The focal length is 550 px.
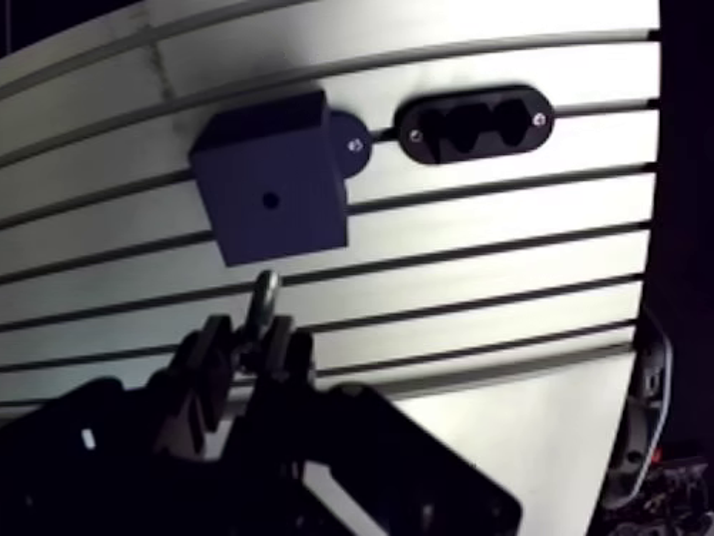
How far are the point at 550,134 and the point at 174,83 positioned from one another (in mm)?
246

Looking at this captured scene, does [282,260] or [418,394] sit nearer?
[282,260]

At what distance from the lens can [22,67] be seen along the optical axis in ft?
1.01

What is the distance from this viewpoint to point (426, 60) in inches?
12.67

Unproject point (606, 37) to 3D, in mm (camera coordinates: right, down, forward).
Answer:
(166, -154, 314)

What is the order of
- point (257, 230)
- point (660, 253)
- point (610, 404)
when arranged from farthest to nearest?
point (660, 253) > point (610, 404) > point (257, 230)

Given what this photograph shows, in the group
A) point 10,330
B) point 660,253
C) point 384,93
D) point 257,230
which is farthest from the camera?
point 660,253

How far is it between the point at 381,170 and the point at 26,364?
39.7 centimetres

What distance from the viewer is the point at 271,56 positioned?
1.038ft

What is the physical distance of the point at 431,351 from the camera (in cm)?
45.2

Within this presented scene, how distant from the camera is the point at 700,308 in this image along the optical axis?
1681 millimetres

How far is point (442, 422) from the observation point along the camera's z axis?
0.49 m

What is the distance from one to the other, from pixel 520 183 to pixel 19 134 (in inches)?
14.35

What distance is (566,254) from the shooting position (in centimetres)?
40.1

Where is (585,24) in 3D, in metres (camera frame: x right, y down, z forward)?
(0.146, -0.156, 0.303)

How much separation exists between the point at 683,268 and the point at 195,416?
71.76 inches

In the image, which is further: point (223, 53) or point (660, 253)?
point (660, 253)

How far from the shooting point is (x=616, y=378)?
0.46m

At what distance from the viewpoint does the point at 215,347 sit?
0.507ft

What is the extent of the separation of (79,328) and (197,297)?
0.12m

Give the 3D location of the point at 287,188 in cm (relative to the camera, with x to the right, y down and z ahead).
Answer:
(-3.8, -4.3, 29.2)

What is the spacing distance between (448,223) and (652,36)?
20.2cm

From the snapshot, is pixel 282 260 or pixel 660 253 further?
pixel 660 253
